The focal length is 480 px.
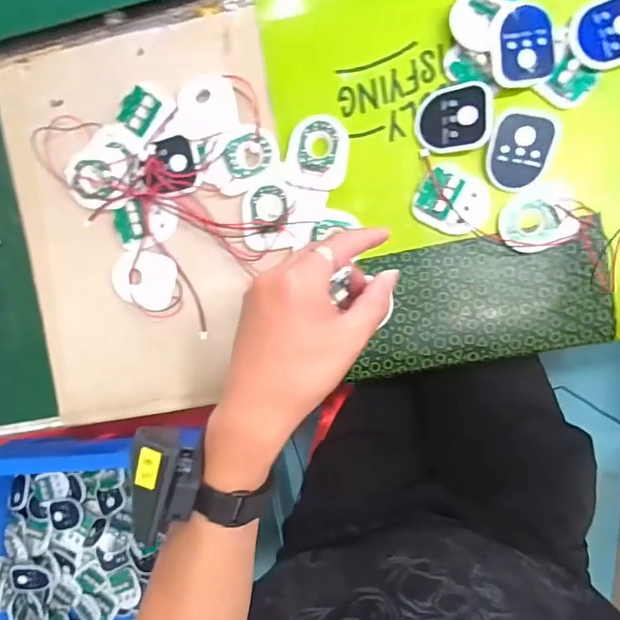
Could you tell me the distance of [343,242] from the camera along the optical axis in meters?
0.31

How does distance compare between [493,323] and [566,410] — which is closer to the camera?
[493,323]

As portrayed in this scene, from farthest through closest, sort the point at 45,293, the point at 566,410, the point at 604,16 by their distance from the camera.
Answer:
the point at 566,410
the point at 45,293
the point at 604,16

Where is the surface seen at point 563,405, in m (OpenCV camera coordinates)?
(0.613, 0.241, 1.157)

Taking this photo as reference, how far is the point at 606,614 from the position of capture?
40.9 cm

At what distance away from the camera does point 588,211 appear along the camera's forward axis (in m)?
0.40

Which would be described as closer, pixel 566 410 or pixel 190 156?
pixel 190 156

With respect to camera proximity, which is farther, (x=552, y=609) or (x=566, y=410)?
(x=566, y=410)

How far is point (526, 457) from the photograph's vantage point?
0.51 m

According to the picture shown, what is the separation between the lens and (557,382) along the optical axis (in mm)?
1213

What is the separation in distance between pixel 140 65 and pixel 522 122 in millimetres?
324

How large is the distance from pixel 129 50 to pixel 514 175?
1.132 feet

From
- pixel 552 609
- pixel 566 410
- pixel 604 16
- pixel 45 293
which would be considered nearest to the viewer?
pixel 552 609

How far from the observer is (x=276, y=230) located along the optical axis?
43.0cm

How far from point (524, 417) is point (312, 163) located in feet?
1.15

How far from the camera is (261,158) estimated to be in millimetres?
433

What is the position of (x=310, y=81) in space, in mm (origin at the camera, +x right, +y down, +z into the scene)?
(0, -186, 439)

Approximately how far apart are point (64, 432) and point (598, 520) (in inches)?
46.87

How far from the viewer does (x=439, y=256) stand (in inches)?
16.65

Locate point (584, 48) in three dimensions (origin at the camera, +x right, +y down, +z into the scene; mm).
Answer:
(208, -192, 406)

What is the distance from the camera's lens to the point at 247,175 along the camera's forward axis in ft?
1.43

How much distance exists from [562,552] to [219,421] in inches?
15.71

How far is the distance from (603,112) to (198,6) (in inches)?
13.64
